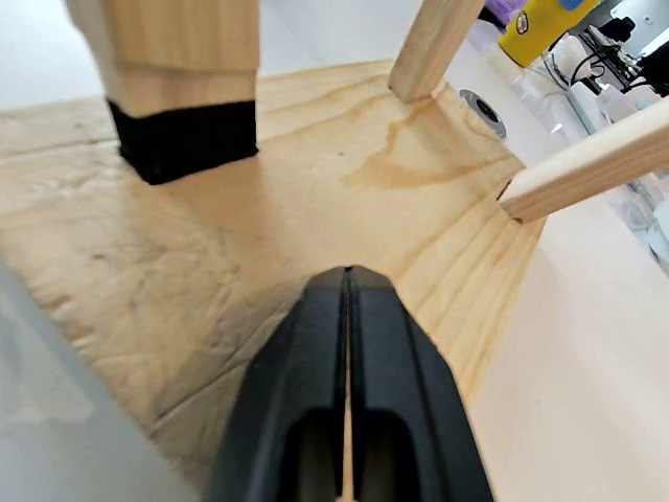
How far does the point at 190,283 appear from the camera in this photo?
85 mm

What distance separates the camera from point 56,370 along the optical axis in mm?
71

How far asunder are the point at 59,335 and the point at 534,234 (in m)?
0.220

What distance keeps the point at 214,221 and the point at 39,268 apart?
0.042m

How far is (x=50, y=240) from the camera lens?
76 millimetres

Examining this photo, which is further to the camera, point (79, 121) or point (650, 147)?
point (650, 147)

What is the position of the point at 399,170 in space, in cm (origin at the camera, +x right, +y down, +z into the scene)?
(2.9, -4.6, 15.4)

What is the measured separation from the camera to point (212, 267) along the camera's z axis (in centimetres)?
8.9

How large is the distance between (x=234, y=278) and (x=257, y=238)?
0.052 feet

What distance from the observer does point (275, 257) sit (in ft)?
0.327

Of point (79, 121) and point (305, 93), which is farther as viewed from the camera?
point (305, 93)

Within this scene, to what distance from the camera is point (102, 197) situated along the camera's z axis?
8.5 cm

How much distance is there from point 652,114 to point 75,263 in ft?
0.747

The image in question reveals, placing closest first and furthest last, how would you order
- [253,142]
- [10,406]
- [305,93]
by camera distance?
[10,406], [253,142], [305,93]

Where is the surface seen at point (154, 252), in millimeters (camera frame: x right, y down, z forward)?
(-49, -3, 84)

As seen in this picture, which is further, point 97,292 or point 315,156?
point 315,156

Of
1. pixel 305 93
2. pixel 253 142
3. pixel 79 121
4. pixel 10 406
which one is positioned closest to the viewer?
pixel 10 406

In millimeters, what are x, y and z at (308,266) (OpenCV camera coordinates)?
(-10, 0, 104)

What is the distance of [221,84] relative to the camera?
0.321 ft

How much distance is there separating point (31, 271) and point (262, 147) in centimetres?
8.0

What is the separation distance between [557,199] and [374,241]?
0.393 ft

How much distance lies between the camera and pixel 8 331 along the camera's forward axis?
0.232 feet

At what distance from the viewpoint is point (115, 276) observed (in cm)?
7.9
